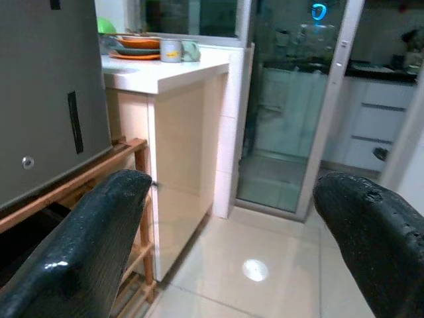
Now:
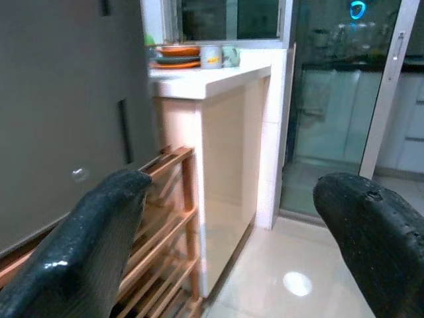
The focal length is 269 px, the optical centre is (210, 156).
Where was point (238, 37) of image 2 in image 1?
[200, 32]
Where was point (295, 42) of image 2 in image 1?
[253, 42]
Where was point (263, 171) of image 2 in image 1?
[220, 163]
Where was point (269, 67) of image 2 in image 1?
[227, 65]
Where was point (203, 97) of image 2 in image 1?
[156, 91]
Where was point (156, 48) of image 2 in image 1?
[117, 37]
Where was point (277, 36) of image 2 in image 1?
[236, 35]
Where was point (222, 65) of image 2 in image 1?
[182, 60]
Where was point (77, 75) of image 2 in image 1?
[24, 66]
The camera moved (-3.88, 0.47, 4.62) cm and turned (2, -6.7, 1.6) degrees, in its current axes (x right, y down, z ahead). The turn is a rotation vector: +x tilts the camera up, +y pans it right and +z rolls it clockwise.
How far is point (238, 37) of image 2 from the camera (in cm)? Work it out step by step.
Match in image 1: (200, 32)
Lens distortion: small
With the camera's turn undone = (200, 32) rotated by (-2, 6.7, -1.6) degrees = (228, 43)
Disparity in x = 228 − 238 = -10 px
Pixels from centre = 228 − 210 = 18 px
Depth = (focal length × move right − pixels from centre × move ahead) ÷ disparity = (269 × (-3.88) − 18 × 4.62) ÷ (-10) = (-1043.72 − 83.16) ÷ (-10) = -1126.88 ÷ (-10) = 112.7 cm
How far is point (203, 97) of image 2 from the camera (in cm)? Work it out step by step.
Match in image 1: (156, 91)
Lens distortion: small
With the camera's turn undone = (156, 91) rotated by (-2, 6.7, -1.6) degrees = (187, 103)
Disparity in x = 187 − 203 = -16 px
Pixels from centre = 187 − 210 = -23 px
Depth = (focal length × move right − pixels from centre × move ahead) ÷ disparity = (269 × (-3.88) − (-23) × 4.62) ÷ (-16) = (-1043.72 − (-106.26)) ÷ (-16) = -937.46 ÷ (-16) = 58.6 cm
